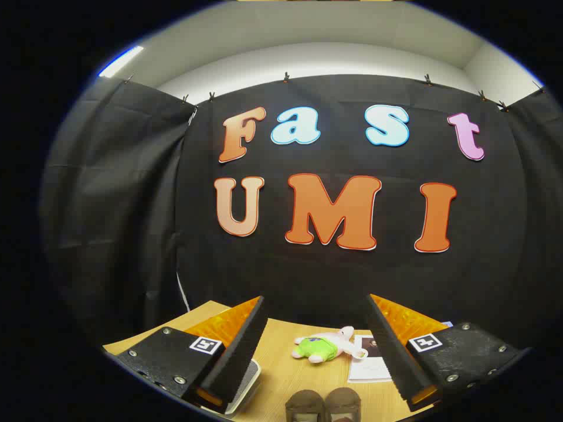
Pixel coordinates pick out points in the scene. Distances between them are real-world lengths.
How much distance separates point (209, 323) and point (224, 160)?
0.94 meters

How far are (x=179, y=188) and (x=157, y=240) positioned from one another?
0.37 meters

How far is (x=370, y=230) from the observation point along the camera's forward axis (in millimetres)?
626

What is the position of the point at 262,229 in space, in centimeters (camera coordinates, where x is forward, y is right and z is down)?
(80.4, -8.2, 8.8)

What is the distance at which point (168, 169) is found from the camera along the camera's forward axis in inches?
37.63

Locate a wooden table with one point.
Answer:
(282,366)

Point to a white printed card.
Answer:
(369,363)

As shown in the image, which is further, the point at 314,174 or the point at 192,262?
the point at 192,262

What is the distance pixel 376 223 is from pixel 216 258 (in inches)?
30.18

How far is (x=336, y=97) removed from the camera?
712 mm

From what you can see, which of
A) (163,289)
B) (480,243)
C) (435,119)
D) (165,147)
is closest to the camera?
(480,243)

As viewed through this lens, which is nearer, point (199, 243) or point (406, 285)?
point (406, 285)

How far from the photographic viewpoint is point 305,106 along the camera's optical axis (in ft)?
2.51

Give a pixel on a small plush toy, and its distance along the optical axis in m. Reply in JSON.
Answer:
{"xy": [324, 347], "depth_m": 0.372}

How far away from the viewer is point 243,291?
32.99 inches

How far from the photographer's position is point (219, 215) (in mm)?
907

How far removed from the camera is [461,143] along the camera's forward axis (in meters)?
0.48

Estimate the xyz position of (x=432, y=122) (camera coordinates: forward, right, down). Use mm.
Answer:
(535, 603, -450)

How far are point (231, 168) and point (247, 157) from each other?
4.00 inches

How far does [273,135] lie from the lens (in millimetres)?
817
